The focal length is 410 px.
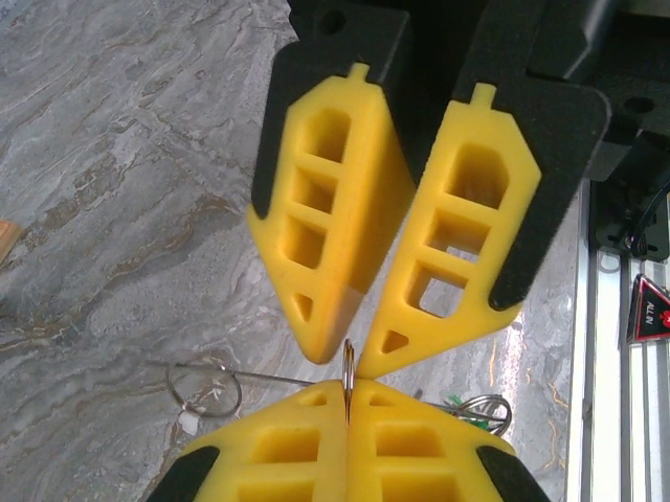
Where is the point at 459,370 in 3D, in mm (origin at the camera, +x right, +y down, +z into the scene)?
(100, 100, 343)

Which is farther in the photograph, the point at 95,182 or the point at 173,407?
the point at 95,182

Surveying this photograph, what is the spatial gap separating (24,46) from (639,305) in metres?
0.72

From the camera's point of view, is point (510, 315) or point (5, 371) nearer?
point (510, 315)

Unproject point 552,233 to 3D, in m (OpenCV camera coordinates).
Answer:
(0.037, -0.003, 0.071)

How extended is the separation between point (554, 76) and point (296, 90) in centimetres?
5.0

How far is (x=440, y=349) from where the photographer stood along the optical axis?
83 millimetres

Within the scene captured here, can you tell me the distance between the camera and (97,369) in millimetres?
340

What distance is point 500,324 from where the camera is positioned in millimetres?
77

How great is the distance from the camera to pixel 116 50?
0.49 m

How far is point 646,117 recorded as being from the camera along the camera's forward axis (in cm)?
9.5

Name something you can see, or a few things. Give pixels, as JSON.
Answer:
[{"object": "loose wire ring", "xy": [206, 385]}, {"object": "keyring", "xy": [347, 368]}]

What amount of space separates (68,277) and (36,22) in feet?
1.20

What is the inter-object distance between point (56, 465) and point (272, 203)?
0.34 m

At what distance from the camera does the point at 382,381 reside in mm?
339

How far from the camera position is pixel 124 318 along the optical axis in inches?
14.11

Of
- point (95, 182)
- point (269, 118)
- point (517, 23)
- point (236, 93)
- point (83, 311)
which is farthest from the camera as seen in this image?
point (236, 93)

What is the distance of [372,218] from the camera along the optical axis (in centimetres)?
10.0
